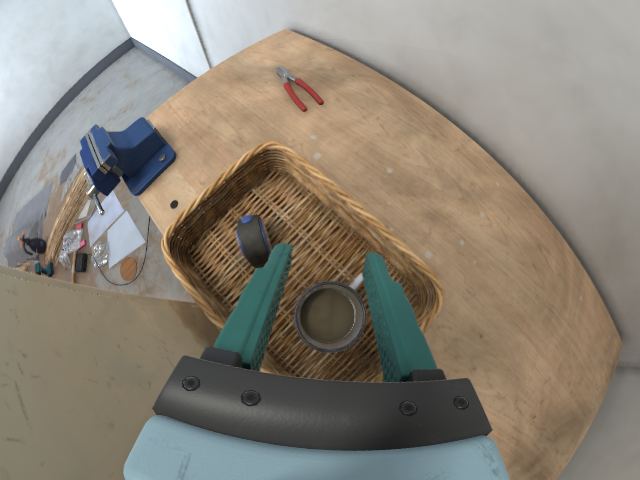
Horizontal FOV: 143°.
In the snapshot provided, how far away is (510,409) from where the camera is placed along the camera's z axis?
13.02 inches

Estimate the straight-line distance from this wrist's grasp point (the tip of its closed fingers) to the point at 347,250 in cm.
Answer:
24.1

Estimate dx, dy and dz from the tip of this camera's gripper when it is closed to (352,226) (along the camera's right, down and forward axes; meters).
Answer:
(0.046, -0.034, 0.235)

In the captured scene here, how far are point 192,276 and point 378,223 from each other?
28.1 centimetres

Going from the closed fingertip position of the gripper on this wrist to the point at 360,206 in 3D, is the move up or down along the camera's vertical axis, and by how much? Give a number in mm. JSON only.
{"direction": "up", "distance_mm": 58}

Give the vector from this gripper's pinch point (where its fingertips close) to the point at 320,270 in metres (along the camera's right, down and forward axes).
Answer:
(-0.005, 0.034, 0.228)

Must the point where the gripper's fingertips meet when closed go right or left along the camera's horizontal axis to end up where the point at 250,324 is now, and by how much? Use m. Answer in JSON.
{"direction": "left", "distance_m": 0.031}

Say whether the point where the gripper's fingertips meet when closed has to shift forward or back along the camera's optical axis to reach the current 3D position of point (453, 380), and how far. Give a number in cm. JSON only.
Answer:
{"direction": "back", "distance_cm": 11.1}

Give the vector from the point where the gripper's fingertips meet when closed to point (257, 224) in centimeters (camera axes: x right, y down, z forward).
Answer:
(-9.0, -3.4, 17.2)

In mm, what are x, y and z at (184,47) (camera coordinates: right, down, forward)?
(-912, -1295, 1209)

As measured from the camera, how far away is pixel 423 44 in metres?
0.403

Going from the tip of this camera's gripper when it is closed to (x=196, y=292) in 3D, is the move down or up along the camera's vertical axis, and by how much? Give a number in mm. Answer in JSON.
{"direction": "down", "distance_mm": 57}

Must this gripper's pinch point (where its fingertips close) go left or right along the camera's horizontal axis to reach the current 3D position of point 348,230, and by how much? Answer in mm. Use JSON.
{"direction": "right", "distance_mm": 40}

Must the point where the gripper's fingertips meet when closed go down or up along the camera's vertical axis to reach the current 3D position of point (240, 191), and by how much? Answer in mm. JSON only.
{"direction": "up", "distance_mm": 96}

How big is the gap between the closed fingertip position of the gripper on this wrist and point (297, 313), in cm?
14.3

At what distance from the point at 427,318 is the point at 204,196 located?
35.4cm

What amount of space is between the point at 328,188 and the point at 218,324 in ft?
0.775

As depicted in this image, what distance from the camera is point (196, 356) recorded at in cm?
26.2

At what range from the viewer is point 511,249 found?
42.1cm

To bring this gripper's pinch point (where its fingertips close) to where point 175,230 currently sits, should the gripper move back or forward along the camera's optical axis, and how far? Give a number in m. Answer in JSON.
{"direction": "forward", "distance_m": 0.174}
